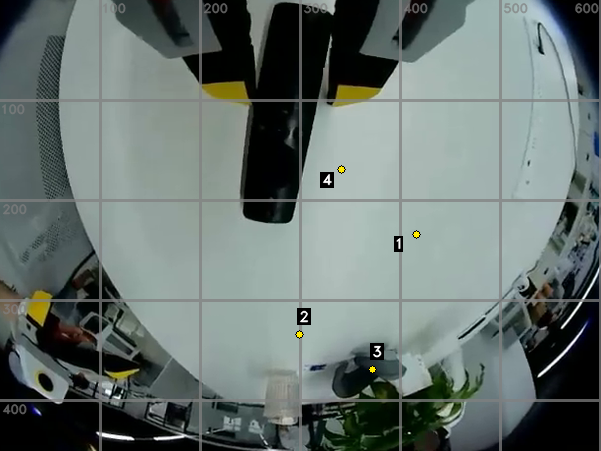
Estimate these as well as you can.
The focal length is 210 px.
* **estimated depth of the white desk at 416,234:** 18.9 centimetres
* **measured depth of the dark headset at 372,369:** 29.8 centimetres
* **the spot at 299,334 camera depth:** 28.6 centimetres
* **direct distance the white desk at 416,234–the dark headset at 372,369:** 27.9 centimetres
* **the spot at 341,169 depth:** 14.7 centimetres
